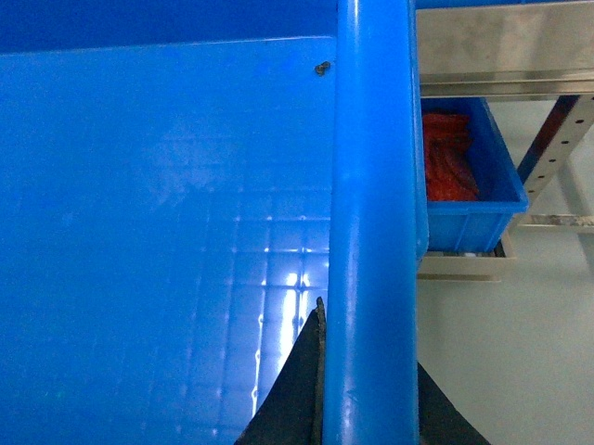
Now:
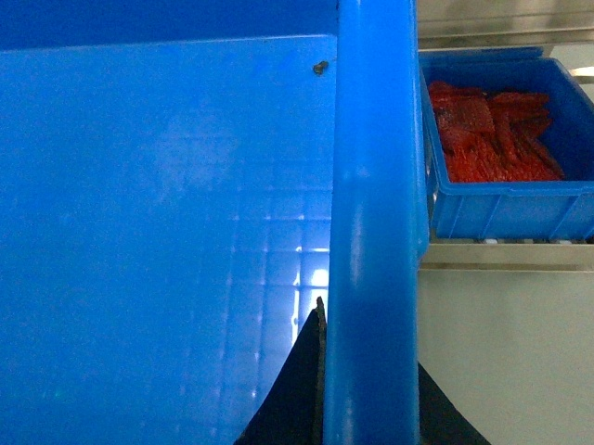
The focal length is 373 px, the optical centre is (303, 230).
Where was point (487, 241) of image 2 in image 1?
hidden
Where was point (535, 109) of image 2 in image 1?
[456, 129]
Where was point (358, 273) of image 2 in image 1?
moved
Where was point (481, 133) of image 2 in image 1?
hidden
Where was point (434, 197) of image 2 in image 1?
hidden
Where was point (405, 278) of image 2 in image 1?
on the gripper
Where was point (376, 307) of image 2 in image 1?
on the gripper
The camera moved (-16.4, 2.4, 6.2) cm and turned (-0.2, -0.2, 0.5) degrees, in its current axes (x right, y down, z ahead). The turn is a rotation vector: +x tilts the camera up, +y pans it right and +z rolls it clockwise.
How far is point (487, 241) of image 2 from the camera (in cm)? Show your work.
Same point in image 1: hidden, so can't triangulate
Depth by eye ≈ 83.4 cm
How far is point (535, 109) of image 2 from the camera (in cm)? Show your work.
Same point in image 1: (456, 129)
Lens distortion: small
Corrected for the turn = (456, 129) rotated by (0.2, 0.2, -0.5) degrees = (457, 126)
Shift in x = 457 - 535 = -78 px
Pixels from centre = 457 - 303 = 154 px
Depth = (focal length × move right - pixels from centre × move ahead) / shift = (373 × (-16.4) - 154 × 6.2) / (-78) = (-6117.2 - 954.8) / (-78) = -7072 / (-78) = 90.7 cm
